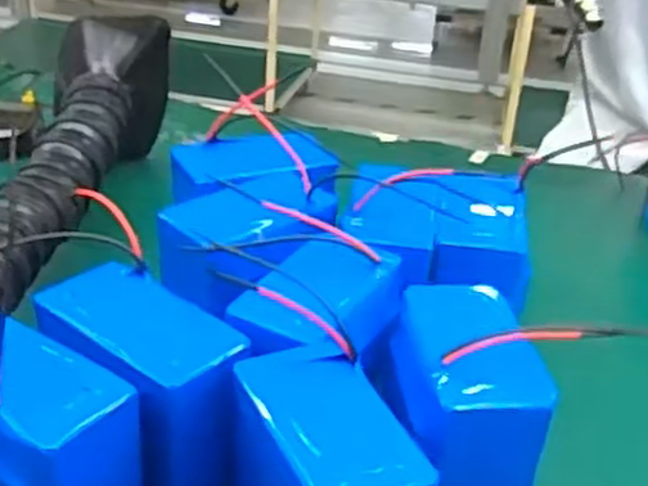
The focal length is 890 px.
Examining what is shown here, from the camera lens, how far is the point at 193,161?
812mm

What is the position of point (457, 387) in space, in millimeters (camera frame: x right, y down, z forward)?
(83, 91, 547)

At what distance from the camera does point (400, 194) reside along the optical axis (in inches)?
28.68

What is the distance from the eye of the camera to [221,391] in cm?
56.0

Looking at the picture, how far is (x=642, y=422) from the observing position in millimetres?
740

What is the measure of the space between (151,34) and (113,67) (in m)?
0.06

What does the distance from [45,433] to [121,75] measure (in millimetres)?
610

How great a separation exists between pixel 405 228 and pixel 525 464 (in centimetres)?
23.0

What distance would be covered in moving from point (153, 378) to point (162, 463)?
0.06m

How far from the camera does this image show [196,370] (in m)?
0.54

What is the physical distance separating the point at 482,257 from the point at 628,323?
24.6 centimetres

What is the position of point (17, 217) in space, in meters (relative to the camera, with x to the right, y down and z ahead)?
(-0.256, -0.020, 0.744)

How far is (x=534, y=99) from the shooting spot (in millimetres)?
2748

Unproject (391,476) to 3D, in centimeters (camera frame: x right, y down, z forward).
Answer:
(3.7, 12.8, 47.7)

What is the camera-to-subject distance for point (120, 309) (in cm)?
58.3

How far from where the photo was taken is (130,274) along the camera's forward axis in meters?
0.61

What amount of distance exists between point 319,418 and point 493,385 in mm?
117

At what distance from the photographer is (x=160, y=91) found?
1064 mm
